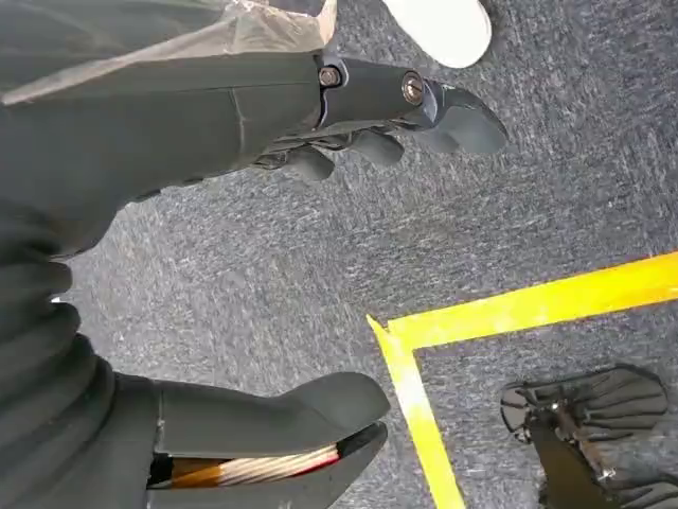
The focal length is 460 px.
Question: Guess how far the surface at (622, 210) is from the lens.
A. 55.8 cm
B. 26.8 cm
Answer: A

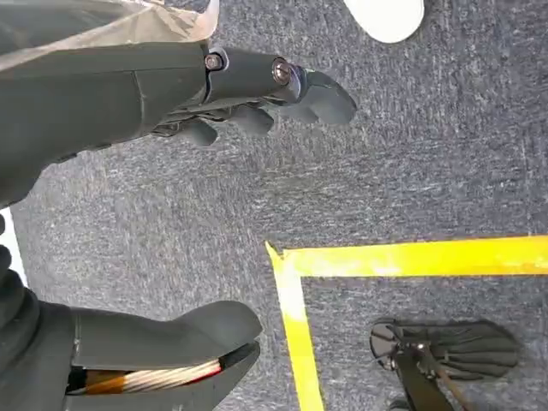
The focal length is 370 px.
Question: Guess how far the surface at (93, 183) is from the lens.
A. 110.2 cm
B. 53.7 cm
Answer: A

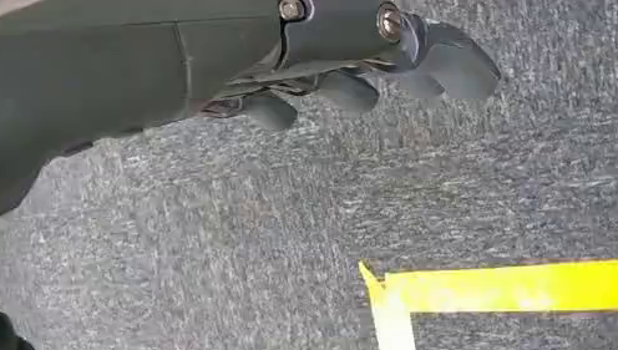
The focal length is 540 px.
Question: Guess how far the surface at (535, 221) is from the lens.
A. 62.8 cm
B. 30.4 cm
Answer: A

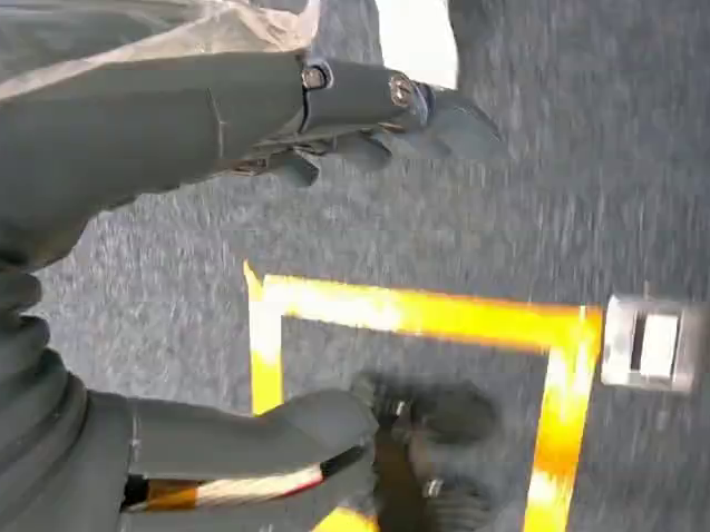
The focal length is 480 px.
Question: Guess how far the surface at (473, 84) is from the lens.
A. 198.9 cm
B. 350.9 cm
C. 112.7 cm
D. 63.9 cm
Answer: D

